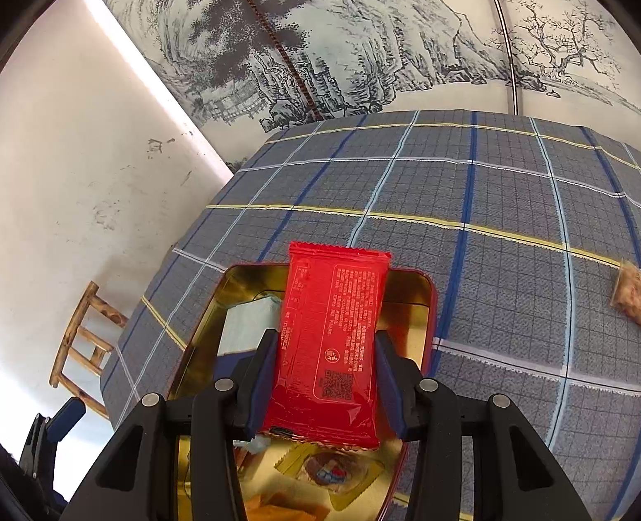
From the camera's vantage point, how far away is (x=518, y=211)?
0.184m

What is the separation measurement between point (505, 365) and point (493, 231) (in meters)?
0.118

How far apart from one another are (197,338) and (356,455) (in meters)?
0.153

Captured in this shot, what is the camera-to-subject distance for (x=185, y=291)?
0.321 metres

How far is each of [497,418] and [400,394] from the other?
0.034m

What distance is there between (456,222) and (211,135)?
2.989 feet

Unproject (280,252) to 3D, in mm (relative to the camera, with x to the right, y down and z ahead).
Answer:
(-45, -9, 282)

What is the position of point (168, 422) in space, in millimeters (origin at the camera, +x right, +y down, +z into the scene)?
(-49, 51, 58)

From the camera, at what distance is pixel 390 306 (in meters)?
0.187

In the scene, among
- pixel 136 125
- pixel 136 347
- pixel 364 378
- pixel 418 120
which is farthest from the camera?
pixel 136 125

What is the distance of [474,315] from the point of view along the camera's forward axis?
0.508 ft

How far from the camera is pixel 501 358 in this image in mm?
128

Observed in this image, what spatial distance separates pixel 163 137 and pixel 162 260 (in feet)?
1.606

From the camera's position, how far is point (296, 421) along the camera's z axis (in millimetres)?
93

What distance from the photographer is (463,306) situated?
0.163 m

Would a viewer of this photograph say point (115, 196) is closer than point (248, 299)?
No

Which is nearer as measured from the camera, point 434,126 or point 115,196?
point 434,126

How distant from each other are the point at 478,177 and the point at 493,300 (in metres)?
0.150

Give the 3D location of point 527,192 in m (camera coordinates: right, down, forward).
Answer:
(0.212, -0.073, 0.191)

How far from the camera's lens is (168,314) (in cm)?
30.9

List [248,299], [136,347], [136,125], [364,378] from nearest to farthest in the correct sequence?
[364,378], [248,299], [136,347], [136,125]

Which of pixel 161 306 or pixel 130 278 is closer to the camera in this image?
pixel 161 306

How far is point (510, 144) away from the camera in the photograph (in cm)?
24.1
